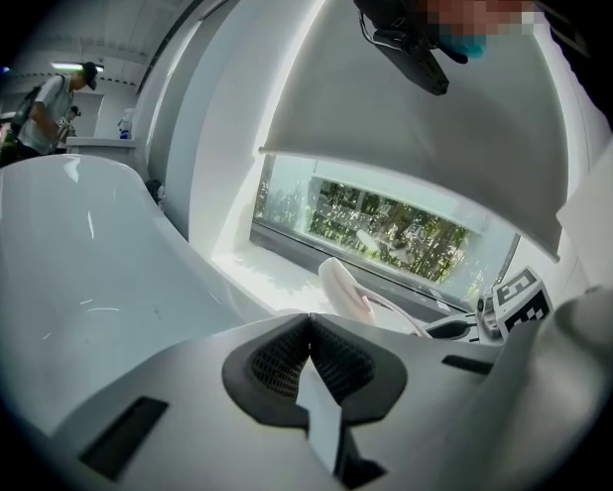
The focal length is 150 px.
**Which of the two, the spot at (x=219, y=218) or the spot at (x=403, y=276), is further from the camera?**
the spot at (x=403, y=276)

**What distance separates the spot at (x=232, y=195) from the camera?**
~36.9 centimeters

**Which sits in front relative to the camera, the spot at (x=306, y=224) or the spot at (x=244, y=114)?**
the spot at (x=244, y=114)

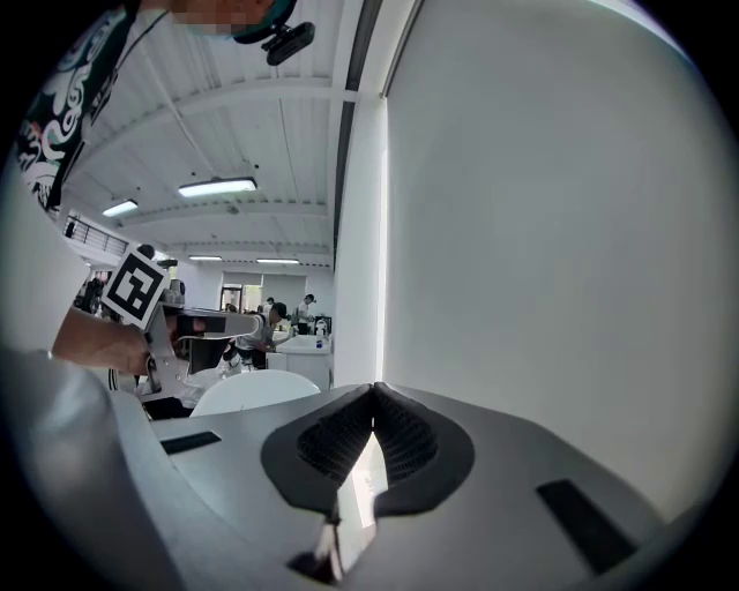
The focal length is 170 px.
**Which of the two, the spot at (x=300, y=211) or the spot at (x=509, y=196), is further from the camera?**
the spot at (x=300, y=211)

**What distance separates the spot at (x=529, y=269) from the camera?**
~15.0 centimeters

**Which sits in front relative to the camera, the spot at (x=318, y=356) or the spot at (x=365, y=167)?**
the spot at (x=365, y=167)

